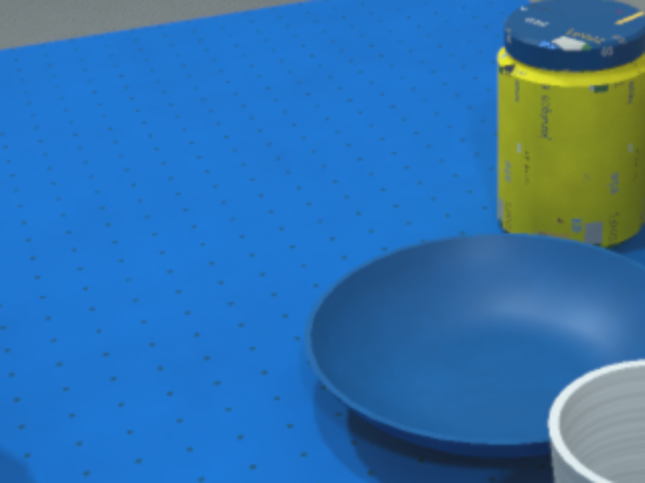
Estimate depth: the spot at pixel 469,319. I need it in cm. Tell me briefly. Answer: 67.8 cm or so.
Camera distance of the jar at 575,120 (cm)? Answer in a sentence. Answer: The camera is 69.7 cm from the jar at 575,120.
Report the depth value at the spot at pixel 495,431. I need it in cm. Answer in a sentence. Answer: It's about 60.0 cm away.
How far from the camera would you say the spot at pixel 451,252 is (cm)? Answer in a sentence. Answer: It's 69.1 cm away.
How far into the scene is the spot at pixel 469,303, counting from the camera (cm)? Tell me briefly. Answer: Depth: 68.3 cm.
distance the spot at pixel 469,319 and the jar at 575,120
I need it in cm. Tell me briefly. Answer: Roughly 11.5 cm in a straight line.
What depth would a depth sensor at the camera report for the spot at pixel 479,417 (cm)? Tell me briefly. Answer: Somewhere near 61.0 cm.
